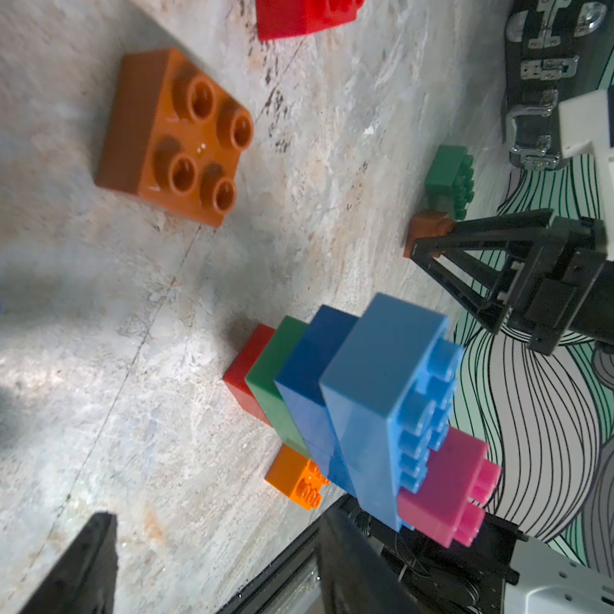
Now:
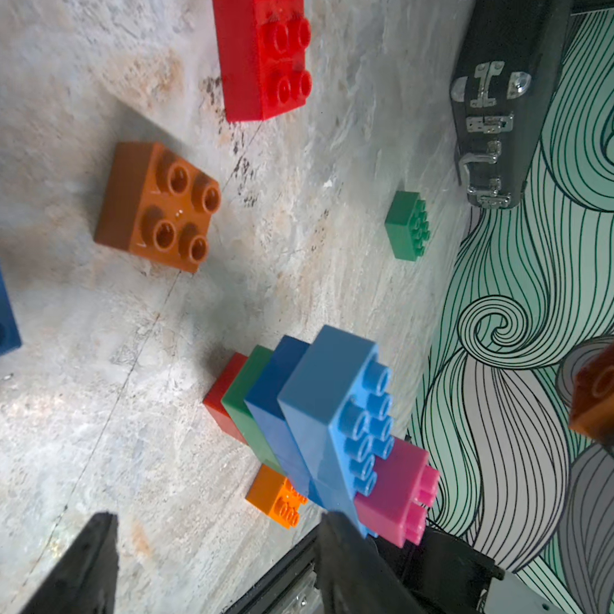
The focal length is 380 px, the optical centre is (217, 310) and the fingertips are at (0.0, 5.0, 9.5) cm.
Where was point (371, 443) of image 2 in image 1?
[429, 436]
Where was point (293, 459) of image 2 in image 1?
[327, 445]
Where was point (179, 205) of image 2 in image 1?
[202, 136]
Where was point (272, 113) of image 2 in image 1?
[316, 25]
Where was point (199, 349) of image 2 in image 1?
[220, 319]
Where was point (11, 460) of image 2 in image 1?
[1, 447]
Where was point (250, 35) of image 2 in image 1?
out of view
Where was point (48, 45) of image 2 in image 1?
out of view
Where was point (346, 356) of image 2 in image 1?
[408, 335]
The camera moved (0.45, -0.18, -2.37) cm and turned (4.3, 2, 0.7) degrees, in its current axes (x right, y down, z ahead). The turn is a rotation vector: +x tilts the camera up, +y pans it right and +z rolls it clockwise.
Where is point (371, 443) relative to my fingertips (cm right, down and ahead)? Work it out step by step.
Match in image 1: (429, 436)
Lens distortion: small
Without the rotation = (429, 436) rotated by (-4.3, -2, -0.7) degrees = (419, 463)
Parallax in x = 419 − 371 = 48 px
Pixels from centre = 419 − 217 = 202 px
Depth = (focal length × move right − pixels from centre × move ahead) / parallax = (380 × 0.45 − 202 × (-2.37)) / 48 = (171 − (-478.74)) / 48 = 649.74 / 48 = 13.5 cm
Right of the camera ≈ 5.5 cm
Down from the camera ≈ 4.4 cm
From the fingertips = (right, down, depth) − fingertips = (5.5, 4.4, 13.5) − (0.0, 5.0, 9.5) = (5.5, -0.6, 4.0) cm
Between the fingers? no
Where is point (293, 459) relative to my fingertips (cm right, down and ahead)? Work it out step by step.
Match in image 1: (327, 445)
Lens distortion: small
Without the rotation = (327, 445) rotated by (-4.3, -2, -0.7) degrees = (318, 475)
Parallax in x = 318 − 293 = 25 px
Pixels from centre = 318 − 217 = 101 px
Depth = (focal length × move right − pixels from centre × move ahead) / parallax = (380 × 0.45 − 101 × (-2.37)) / 25 = (171 − (-239.37)) / 25 = 410.37 / 25 = 16.4 cm
Right of the camera ≈ 3.3 cm
Down from the camera ≈ 6.0 cm
From the fingertips = (right, down, depth) − fingertips = (3.3, 6.0, 16.4) − (0.0, 5.0, 9.5) = (3.3, 1.0, 6.9) cm
Between the fingers? no
